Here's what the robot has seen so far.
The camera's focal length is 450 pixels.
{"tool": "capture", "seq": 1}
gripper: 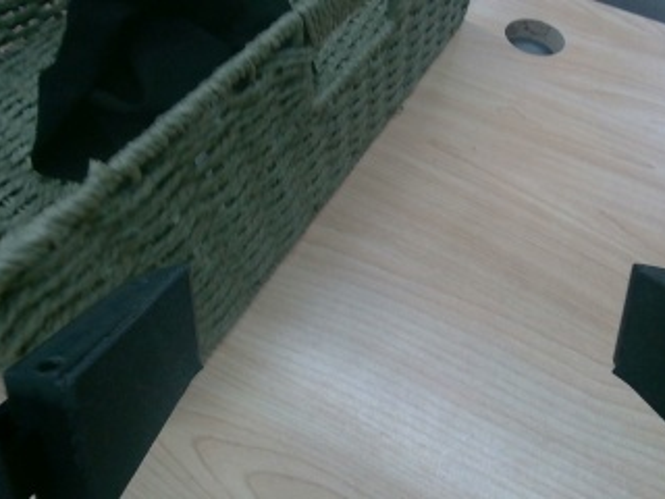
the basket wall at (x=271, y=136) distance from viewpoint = 185 mm.
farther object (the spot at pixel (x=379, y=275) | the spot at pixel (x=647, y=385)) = The spot at pixel (x=379, y=275).
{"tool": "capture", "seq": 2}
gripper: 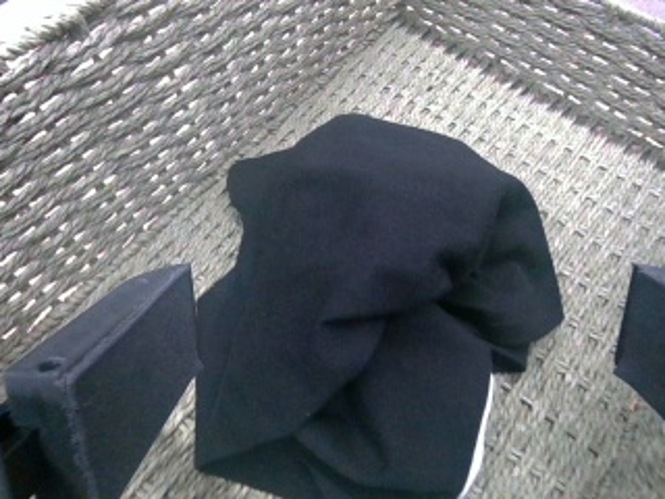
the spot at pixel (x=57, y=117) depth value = 174 mm.
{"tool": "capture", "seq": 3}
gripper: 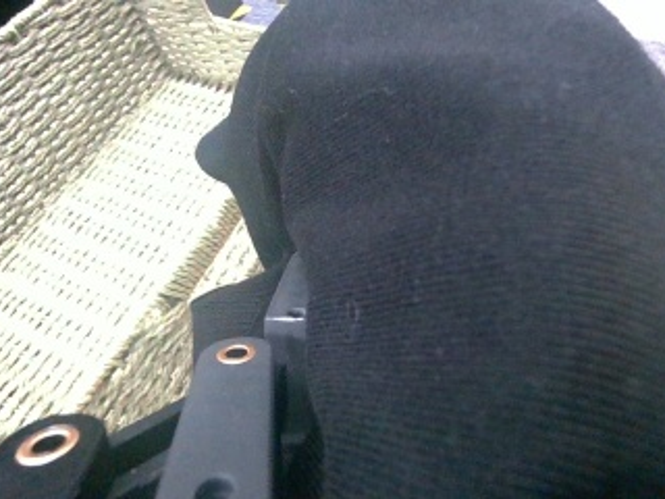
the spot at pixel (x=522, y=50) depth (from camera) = 63 mm.
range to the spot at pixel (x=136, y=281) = 352 mm.
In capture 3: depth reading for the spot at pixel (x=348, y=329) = 63 mm.
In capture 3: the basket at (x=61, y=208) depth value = 404 mm.
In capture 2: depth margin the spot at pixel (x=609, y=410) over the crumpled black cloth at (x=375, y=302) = 63 mm.
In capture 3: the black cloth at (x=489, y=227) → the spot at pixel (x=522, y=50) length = 29 mm.
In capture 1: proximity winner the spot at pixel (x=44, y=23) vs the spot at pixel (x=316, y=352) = The spot at pixel (x=316, y=352).
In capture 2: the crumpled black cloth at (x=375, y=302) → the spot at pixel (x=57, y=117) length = 137 mm.
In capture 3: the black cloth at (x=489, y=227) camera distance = 55 mm.
